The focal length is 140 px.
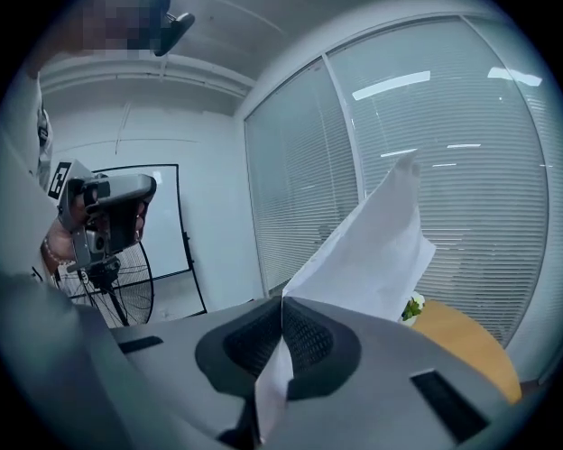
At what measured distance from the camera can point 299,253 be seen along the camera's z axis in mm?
1022

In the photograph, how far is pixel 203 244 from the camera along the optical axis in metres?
1.296

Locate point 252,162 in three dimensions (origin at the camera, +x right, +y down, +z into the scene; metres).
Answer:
(-0.304, -0.651, 1.336)

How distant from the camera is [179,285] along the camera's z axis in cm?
111.8

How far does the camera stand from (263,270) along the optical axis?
55.17 inches

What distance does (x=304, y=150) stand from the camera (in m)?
0.888

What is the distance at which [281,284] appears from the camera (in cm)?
122.0

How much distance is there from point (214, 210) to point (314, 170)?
1.083 meters

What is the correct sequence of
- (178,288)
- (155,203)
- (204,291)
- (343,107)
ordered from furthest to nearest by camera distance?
1. (204,291)
2. (178,288)
3. (155,203)
4. (343,107)

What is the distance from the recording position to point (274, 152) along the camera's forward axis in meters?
1.091

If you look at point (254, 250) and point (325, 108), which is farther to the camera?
point (254, 250)

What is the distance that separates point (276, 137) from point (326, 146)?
0.500 m

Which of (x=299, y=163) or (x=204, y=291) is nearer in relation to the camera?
(x=299, y=163)

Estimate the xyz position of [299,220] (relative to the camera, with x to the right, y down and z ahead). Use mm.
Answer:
(129, -33, 990)

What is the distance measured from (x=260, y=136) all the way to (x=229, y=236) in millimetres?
1103

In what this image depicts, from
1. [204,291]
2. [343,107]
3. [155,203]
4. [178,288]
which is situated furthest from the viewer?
[204,291]

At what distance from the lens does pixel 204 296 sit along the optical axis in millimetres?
1274

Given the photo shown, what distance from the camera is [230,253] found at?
1468 millimetres

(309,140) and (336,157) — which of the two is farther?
(309,140)

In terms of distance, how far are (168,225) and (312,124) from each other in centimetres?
132.1

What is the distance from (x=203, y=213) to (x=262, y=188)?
666mm

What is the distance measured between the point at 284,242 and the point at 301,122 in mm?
948

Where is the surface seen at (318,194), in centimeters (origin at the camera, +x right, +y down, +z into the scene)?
(24.2, -19.9, 85.5)
